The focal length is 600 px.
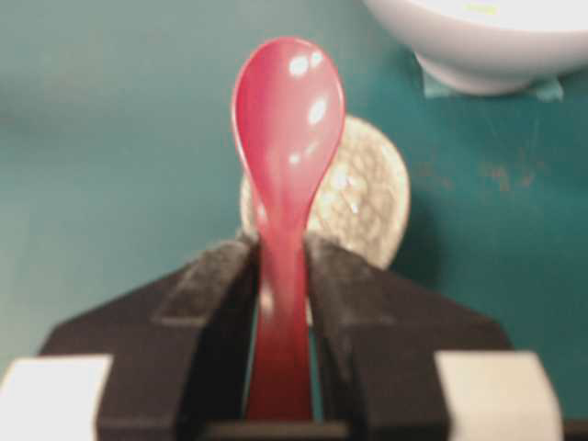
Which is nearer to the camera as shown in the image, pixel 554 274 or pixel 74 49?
pixel 554 274

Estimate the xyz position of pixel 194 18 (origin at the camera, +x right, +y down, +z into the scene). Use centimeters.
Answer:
(-5.4, -11.9, 33.5)

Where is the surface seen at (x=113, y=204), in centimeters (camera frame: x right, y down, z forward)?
(-7.8, -1.1, 26.4)

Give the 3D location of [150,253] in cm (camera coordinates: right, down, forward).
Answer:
(-5.8, 1.0, 24.9)

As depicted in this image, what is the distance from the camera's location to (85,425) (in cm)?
7.6

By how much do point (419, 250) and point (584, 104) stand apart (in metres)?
0.121

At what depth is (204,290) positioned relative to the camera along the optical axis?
108 millimetres

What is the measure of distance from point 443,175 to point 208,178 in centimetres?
10.6

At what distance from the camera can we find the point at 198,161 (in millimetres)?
276

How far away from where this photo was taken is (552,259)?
240 millimetres

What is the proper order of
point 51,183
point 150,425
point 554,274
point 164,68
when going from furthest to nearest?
point 164,68 > point 51,183 > point 554,274 > point 150,425

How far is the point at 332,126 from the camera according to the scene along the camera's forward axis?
0.158 metres

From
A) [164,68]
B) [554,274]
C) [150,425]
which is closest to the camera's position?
[150,425]

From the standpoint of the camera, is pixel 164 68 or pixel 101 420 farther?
pixel 164 68

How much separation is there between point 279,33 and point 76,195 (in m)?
0.141

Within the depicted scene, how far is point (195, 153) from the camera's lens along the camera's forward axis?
279mm

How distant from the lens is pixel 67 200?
0.266 m

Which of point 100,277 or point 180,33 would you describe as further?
point 180,33

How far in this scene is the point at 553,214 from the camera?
0.828ft

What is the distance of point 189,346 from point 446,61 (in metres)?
0.201

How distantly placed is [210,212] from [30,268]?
7.7 cm

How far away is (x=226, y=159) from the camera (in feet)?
0.907

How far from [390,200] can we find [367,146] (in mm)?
27
